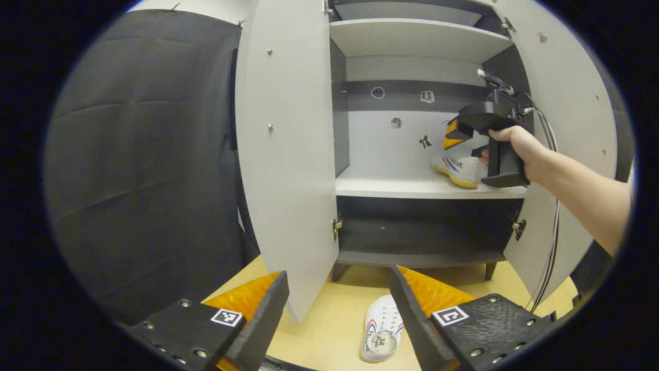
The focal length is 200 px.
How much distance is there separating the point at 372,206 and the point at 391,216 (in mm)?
83

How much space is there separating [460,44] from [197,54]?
121.7cm

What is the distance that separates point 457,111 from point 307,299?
2.366 feet

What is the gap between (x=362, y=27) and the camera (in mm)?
334

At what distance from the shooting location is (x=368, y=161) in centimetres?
66.9

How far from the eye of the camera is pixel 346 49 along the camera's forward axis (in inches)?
19.08

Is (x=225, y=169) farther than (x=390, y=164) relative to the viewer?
Yes

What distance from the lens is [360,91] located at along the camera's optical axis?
0.592m

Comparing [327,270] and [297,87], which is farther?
[327,270]

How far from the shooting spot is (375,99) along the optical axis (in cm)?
58.8

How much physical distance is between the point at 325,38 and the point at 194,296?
1.375 metres

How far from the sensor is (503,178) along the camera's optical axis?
0.795 ft

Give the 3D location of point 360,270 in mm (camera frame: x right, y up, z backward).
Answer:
(94, -307, -572)

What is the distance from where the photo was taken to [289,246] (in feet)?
0.850

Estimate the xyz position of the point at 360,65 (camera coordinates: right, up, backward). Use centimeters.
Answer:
(10.3, 46.4, -55.5)

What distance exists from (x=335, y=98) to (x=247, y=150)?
1.286 ft

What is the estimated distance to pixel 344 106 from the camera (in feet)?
1.868

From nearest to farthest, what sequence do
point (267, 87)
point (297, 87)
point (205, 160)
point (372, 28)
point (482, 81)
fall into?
point (267, 87) → point (297, 87) → point (372, 28) → point (482, 81) → point (205, 160)

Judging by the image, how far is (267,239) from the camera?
211 mm

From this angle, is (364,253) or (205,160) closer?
(364,253)

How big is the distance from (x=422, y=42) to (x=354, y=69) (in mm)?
264

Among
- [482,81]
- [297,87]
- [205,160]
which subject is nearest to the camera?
[297,87]

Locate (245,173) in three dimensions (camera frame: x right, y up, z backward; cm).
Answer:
(-8.1, 1.2, -17.9)
